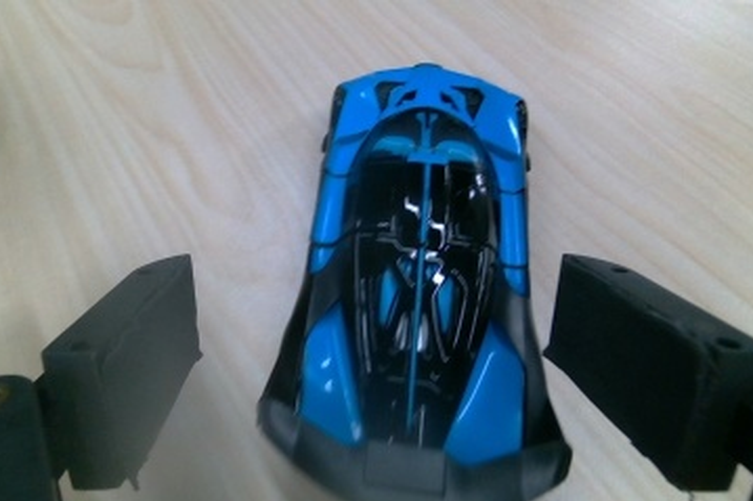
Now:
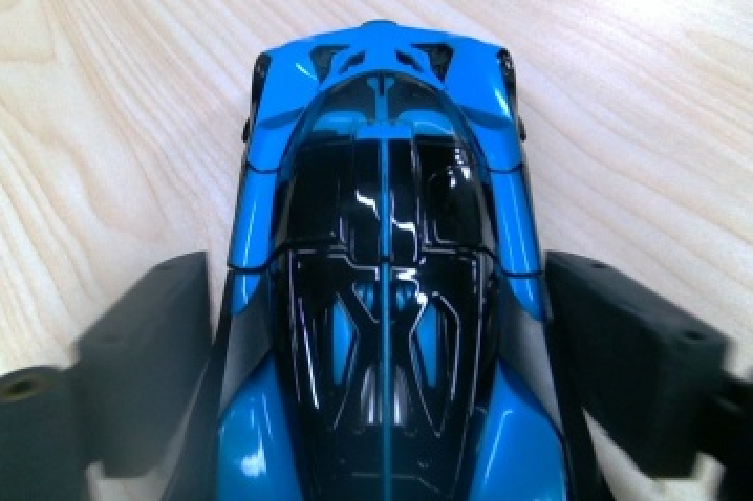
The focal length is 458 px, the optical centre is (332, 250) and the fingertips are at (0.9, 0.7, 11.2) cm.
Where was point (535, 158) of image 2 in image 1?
[539, 180]
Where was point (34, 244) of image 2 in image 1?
[152, 215]
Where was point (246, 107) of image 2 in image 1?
[320, 124]
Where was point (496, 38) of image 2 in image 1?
[518, 81]
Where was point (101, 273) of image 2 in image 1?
[204, 241]
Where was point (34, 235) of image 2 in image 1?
[152, 208]
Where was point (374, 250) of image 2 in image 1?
[415, 238]
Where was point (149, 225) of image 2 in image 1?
[240, 207]
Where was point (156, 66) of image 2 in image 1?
[243, 81]
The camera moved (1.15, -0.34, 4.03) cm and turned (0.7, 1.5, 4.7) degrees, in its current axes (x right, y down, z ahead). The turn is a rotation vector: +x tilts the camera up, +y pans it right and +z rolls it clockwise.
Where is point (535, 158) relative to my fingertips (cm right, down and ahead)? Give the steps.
Same point in image 1: (539, 180)
Lens distortion: small
With the camera's turn undone = (539, 180) rotated by (-0.7, -1.5, -4.7) degrees = (518, 170)
Shift in x = 518 − 535 = -17 px
Pixels from centre = 518 − 332 = 186 px
Depth = (focal length × move right − pixels from centre × move ahead) / shift = (458 × 1.15 − 186 × 4.03) / (-17) = (526.7 − 749.58) / (-17) = -222.88 / (-17) = 13.1 cm
Right of the camera = (x − centre x) × depth / focal length = (535 − 332) × 13.1 / 458 = 5.8 cm
Down from the camera = (y − centre y) × depth / focal length = (158 − 250) × 13.1 / 458 = -2.6 cm
Offset = (right, down, depth) − fingertips = (5.8, -2.6, 13.1) − (0.9, 0.7, 11.2) = (4.9, -3.3, 1.9) cm
Between the fingers? no
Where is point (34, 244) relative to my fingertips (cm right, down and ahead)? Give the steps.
Same point in image 1: (152, 215)
Lens distortion: small
With the camera's turn undone = (152, 215) rotated by (-0.7, -1.5, -4.7) degrees = (136, 236)
Shift in x = 136 − 34 = 102 px
Pixels from centre = 136 − 332 = -196 px
Depth = (focal length × move right − pixels from centre × move ahead) / shift = (458 × 1.15 − (-196) × 4.03) / 102 = (526.7 − (-789.88)) / 102 = 1316.58 / 102 = 12.9 cm
Right of the camera = (x − centre x) × depth / focal length = (34 − 332) × 12.9 / 458 = -8.4 cm
Down from the camera = (y − centre y) × depth / focal length = (244 − 250) × 12.9 / 458 = -0.2 cm
Offset = (right, down, depth) − fingertips = (-8.4, -0.2, 12.9) − (0.9, 0.7, 11.2) = (-9.3, -0.9, 1.7) cm
Between the fingers? no
